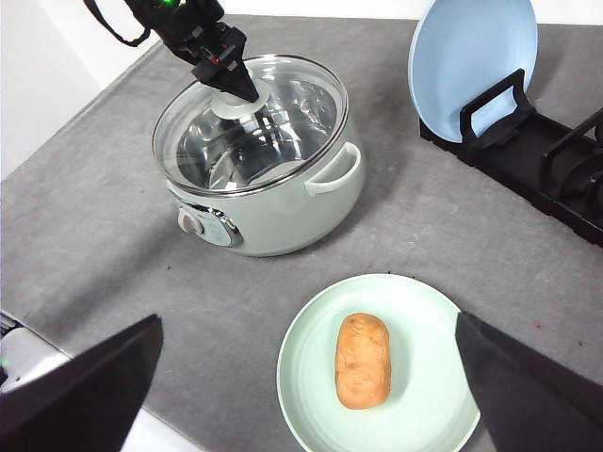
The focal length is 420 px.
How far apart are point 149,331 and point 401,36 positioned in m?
0.798

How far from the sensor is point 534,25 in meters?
0.539

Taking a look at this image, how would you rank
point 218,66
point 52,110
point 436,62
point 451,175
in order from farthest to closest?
point 52,110 → point 451,175 → point 436,62 → point 218,66

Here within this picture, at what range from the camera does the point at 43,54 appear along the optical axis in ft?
4.563

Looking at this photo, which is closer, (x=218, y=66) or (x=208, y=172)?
(x=218, y=66)

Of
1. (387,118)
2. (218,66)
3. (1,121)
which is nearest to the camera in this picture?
(218,66)

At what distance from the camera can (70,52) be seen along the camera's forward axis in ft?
4.803

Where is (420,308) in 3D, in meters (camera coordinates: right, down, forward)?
(0.117, 0.088, 0.449)

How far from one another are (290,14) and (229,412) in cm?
82.5

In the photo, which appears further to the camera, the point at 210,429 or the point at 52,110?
the point at 52,110

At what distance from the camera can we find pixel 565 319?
41.9cm

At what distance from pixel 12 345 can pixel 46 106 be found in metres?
1.150

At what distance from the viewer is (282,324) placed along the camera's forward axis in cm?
49.1

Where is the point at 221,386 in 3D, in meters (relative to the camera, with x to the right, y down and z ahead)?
(-0.095, 0.175, 0.463)

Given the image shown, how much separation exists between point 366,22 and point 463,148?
42.5 cm

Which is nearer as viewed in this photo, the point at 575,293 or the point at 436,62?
the point at 575,293

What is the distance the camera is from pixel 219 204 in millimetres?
460

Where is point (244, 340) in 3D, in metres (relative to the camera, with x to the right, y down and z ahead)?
(-0.075, 0.133, 0.490)

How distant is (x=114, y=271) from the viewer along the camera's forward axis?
0.604 meters

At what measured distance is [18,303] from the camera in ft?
2.008

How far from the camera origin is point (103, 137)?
822mm

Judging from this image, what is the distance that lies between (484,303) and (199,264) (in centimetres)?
35.7

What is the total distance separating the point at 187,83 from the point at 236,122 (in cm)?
34.7
